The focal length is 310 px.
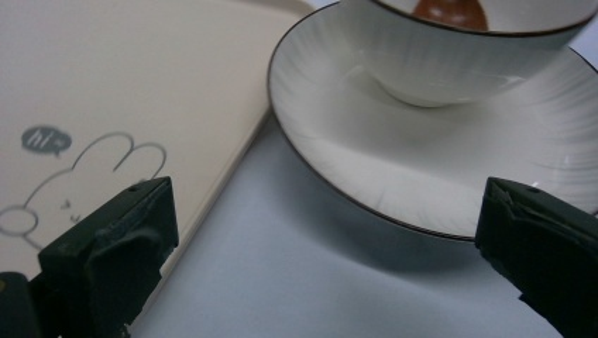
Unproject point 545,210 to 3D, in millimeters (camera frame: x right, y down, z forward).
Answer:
(56, 10, 69)

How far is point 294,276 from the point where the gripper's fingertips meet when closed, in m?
0.05

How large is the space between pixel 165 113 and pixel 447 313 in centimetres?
18.5

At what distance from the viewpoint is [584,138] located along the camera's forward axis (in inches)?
6.18

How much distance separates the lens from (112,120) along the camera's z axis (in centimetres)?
18.7

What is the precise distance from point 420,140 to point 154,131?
0.15 meters

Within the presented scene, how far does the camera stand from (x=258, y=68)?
0.700ft

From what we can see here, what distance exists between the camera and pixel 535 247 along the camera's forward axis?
2.74 inches

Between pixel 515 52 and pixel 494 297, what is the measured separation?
0.10m

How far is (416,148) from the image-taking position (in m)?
0.17

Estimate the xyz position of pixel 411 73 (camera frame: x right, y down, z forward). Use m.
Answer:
(0.052, -0.044, 0.141)

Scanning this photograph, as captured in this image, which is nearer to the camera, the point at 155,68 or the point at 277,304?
the point at 277,304

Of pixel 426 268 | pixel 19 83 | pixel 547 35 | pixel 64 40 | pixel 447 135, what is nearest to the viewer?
pixel 547 35

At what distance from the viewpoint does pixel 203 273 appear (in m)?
0.14

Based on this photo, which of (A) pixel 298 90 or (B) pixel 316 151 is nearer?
(B) pixel 316 151

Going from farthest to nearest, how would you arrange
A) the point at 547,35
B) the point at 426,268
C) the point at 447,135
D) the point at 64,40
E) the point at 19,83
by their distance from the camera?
the point at 64,40, the point at 19,83, the point at 447,135, the point at 426,268, the point at 547,35

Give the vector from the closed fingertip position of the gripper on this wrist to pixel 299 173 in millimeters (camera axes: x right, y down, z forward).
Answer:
(-8, -4, 56)

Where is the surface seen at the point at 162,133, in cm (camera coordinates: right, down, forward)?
(-8.0, -2.1, 18.1)

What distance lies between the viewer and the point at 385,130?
0.18m

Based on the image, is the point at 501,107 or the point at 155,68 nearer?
the point at 501,107

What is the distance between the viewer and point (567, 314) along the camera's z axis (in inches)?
2.51

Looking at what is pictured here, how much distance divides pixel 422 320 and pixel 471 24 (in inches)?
5.93

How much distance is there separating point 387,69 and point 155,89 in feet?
0.48

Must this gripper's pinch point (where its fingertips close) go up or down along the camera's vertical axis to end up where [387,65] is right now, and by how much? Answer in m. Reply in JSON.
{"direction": "up", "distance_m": 0.056}

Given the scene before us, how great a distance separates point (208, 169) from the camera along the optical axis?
0.17m

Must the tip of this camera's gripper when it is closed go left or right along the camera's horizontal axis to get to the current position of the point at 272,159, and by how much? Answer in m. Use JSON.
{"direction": "left", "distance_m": 0.023}

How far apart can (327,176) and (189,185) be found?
73 mm
